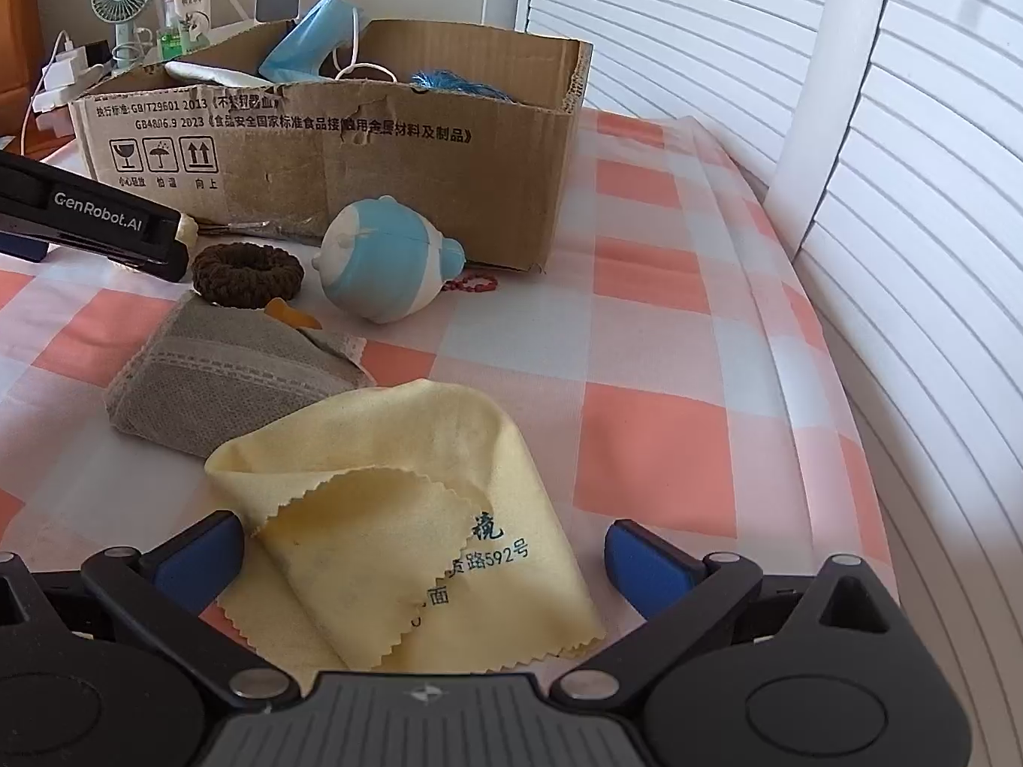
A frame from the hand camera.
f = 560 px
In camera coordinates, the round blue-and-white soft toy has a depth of 0.186 m.
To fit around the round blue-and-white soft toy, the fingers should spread 0.046 m.
